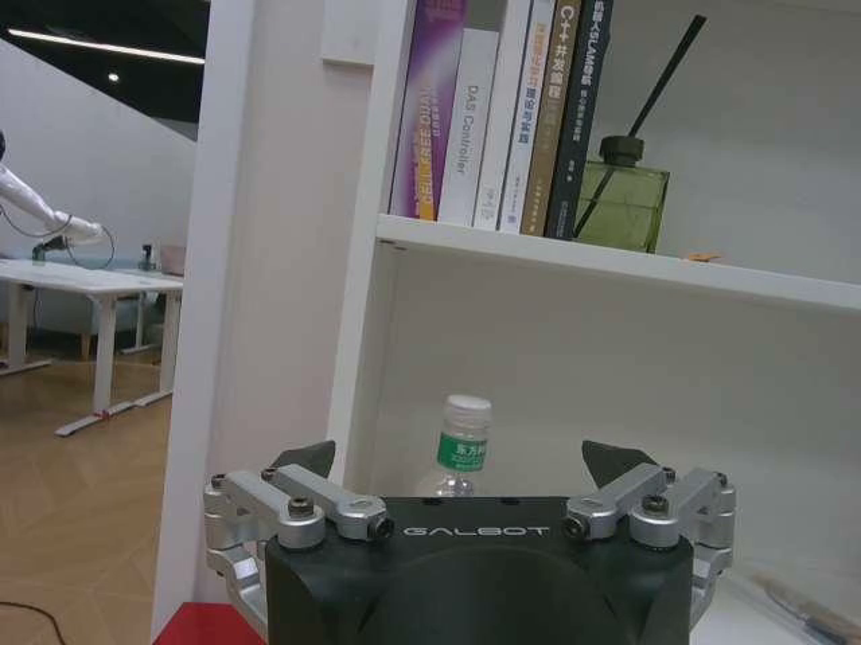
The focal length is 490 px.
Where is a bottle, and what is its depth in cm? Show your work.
Pixel: (462, 450)
Opposite edges: (439, 444), (484, 457)
Size in pixels = √((484 − 439)² + (457 − 444)²) = 47 px
Actual size ≈ 3.8 cm
Distance from the camera = focal length × actual size / size in pixels = 490 × 3.8 / 47 = 39.6 cm
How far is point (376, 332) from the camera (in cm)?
44.4
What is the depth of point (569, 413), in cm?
57.6
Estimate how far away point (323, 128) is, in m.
0.56
